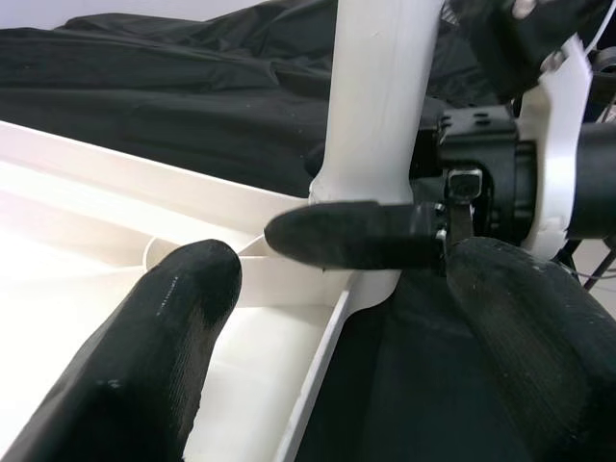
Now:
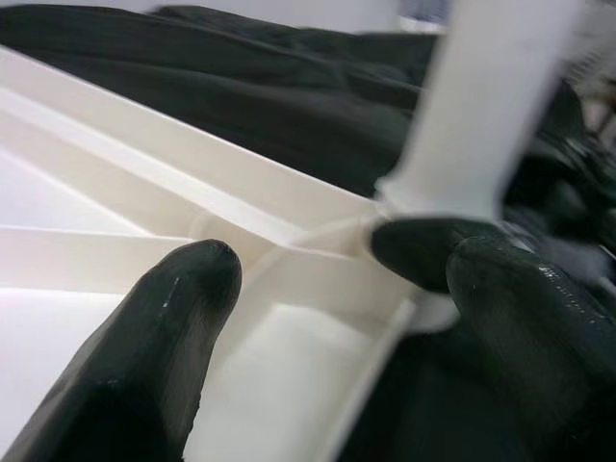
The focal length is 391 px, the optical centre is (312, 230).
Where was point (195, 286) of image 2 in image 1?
on the gripper
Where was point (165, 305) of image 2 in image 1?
on the gripper
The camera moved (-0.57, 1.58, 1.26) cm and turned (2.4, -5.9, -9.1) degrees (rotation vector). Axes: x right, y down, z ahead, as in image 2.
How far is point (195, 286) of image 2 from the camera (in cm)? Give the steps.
In image 1: it moves with the camera, so can't triangulate
Estimated depth ≈ 7.4 cm
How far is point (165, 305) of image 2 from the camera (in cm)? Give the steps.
In image 1: it moves with the camera, so can't triangulate
Estimated depth ≈ 6.5 cm
